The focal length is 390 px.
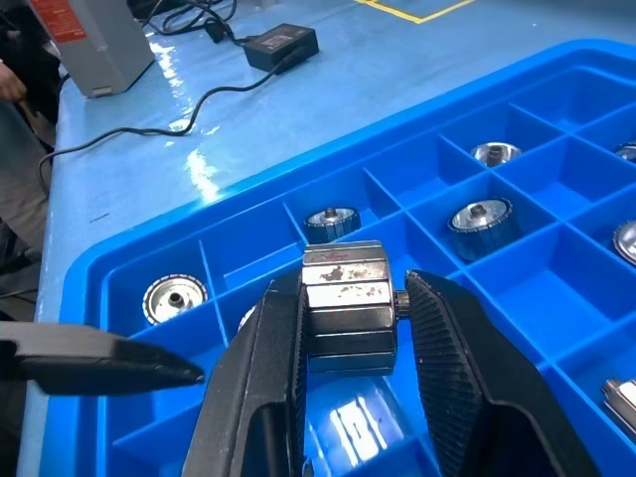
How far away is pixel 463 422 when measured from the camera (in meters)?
0.064

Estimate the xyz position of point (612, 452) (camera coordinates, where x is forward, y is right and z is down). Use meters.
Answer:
(0.116, 0.090, 0.064)

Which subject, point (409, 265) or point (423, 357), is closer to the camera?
point (423, 357)

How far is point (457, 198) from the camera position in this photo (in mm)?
202

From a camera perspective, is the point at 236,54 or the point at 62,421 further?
the point at 236,54

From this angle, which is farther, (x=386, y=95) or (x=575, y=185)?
(x=386, y=95)

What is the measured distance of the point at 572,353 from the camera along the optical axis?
5.30 inches

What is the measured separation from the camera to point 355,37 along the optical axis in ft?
1.550

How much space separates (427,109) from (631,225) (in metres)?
0.114

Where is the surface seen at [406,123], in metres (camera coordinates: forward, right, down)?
(0.219, 0.054, -0.064)

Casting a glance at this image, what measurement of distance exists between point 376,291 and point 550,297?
13.1cm

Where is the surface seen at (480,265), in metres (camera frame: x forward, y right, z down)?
(0.168, 0.073, 0.012)

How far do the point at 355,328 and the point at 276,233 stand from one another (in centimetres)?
13.7

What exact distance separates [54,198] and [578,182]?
426mm

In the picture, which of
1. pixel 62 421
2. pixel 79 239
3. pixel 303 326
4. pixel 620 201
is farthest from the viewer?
pixel 79 239

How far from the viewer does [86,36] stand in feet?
1.560

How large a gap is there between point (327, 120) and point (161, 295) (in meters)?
0.229

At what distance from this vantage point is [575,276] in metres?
0.179

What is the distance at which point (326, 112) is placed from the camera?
0.367m

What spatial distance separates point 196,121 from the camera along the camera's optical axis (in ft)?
1.365

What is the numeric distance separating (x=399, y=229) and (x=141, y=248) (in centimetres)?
13.3

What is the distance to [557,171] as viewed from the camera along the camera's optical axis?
218 mm

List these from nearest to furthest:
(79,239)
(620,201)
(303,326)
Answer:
(303,326), (620,201), (79,239)
